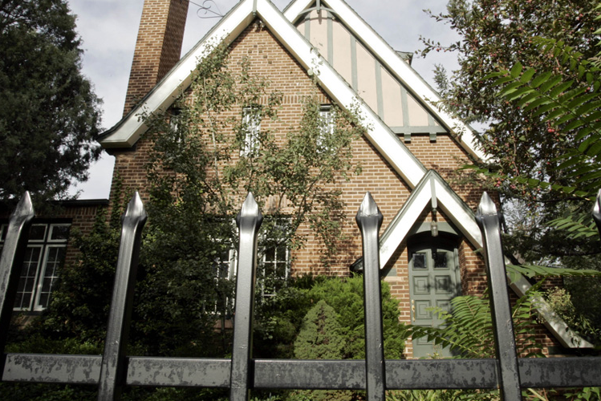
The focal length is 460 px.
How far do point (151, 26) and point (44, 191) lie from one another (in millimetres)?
5484

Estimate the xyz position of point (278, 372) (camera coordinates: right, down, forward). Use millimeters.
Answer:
(-60, 465, 1276)

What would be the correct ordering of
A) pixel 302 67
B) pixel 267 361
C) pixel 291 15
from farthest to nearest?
1. pixel 291 15
2. pixel 302 67
3. pixel 267 361

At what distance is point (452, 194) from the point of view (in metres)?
8.92

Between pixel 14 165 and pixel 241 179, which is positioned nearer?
pixel 241 179

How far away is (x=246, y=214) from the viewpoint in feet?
4.52

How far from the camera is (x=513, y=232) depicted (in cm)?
1348

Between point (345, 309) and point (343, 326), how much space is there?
287 millimetres

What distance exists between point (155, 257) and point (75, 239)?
3279 millimetres

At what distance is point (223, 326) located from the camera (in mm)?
8796

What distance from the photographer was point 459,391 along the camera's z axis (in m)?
3.95

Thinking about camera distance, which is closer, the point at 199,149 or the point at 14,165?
the point at 199,149

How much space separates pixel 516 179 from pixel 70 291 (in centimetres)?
1013

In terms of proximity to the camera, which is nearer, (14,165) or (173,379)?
(173,379)

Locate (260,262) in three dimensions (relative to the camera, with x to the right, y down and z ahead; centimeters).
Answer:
(-74, 115, 867)

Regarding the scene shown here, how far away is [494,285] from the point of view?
124 cm

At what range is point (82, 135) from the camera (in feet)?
49.1

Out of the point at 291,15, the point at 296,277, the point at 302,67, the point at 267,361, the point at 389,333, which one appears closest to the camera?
the point at 267,361

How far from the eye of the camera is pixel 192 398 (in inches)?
303

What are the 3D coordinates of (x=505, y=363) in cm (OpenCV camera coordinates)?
(53, 42, 120)

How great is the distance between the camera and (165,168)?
8.74 meters

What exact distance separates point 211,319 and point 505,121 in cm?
634

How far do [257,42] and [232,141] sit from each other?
462 centimetres
